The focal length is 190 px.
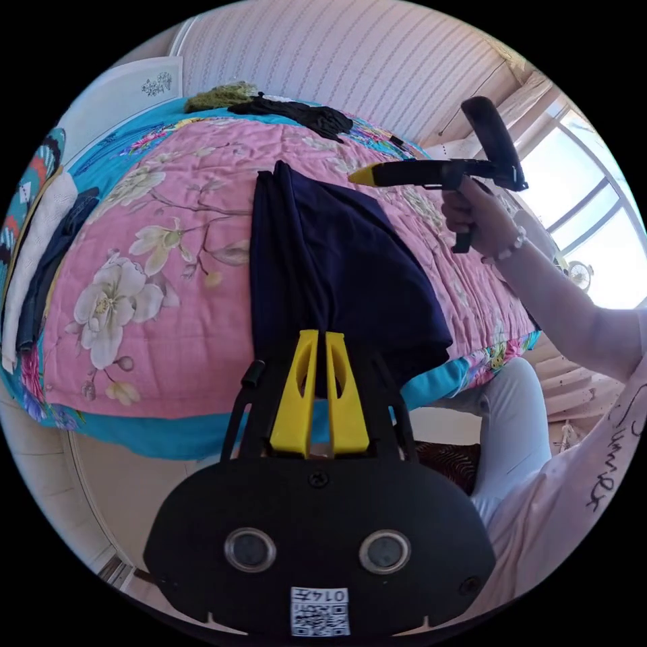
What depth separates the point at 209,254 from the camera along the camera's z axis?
0.196 metres

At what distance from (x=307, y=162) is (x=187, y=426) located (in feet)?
1.860

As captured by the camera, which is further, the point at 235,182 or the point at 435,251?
the point at 435,251

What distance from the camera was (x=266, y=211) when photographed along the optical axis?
0.238 m

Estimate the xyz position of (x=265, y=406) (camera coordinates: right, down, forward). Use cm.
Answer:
(-2.5, 3.1, 7.1)

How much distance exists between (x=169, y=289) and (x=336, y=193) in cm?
30.7

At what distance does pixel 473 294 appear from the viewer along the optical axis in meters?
0.409

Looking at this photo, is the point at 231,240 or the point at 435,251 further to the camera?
the point at 435,251

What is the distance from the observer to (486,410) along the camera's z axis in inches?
16.01

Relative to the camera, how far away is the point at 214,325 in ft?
0.591

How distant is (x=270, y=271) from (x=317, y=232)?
96mm

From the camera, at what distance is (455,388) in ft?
0.999

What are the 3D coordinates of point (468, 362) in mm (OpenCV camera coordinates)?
(288, 65, 320)

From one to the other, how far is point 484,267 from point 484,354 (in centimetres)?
37.1

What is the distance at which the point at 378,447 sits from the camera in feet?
0.192

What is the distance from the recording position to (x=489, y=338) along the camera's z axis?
1.282 feet

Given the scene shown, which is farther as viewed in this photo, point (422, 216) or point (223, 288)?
point (422, 216)

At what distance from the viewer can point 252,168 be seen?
11.00 inches

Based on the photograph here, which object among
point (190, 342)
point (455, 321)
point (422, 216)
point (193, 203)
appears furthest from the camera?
point (422, 216)

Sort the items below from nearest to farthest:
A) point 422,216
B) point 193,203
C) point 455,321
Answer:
point 193,203 < point 455,321 < point 422,216

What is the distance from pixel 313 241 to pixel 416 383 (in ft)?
0.873

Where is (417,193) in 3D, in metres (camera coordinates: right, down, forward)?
(0.336, -0.506, 0.545)

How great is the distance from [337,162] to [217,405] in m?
0.627
